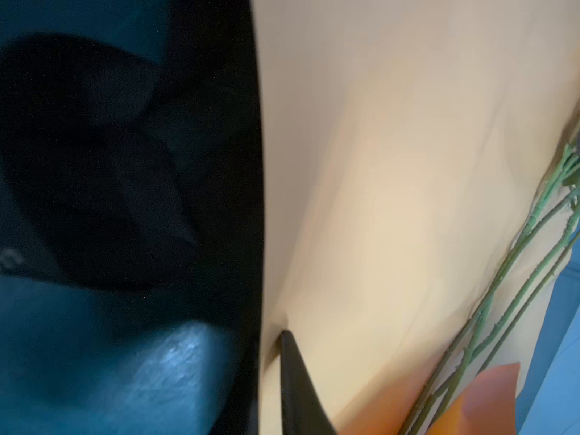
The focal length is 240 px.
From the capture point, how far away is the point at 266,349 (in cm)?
10.0

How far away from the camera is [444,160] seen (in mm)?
119

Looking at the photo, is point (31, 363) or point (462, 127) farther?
point (462, 127)

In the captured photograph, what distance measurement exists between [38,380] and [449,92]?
164mm

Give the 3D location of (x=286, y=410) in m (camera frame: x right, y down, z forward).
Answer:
(-0.001, 0.046, 0.064)

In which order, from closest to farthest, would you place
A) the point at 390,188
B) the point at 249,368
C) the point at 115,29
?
the point at 115,29, the point at 249,368, the point at 390,188

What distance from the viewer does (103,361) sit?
6.6 centimetres

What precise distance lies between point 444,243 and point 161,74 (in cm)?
15.5

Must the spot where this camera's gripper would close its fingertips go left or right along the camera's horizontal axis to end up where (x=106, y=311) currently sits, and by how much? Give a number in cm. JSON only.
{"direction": "left", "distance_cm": 4.2}

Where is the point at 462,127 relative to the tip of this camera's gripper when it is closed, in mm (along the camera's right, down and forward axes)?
(88, -87, 24)

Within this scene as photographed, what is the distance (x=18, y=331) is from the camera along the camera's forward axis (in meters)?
0.05

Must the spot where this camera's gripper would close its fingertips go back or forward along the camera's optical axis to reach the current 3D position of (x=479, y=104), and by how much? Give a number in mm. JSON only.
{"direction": "forward", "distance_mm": 27}

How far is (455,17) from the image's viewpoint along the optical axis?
95 millimetres

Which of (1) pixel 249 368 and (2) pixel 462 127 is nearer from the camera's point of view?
(1) pixel 249 368

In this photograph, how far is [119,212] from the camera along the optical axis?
0.06 m

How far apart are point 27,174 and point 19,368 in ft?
0.15

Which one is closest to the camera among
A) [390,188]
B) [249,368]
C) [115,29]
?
[115,29]

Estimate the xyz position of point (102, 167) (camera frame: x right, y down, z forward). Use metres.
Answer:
(-0.047, -0.012, 0.057)

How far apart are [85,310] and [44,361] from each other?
0.01 m

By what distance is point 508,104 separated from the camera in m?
0.14

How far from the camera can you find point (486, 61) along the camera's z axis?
0.12 m

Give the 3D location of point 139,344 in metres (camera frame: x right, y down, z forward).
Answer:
(-0.045, 0.036, 0.071)

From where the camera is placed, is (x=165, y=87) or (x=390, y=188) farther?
(x=390, y=188)

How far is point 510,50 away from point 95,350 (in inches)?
8.07

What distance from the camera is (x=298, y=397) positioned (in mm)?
65

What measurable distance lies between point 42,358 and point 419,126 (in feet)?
0.46

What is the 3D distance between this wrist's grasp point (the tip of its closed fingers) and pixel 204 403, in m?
0.03
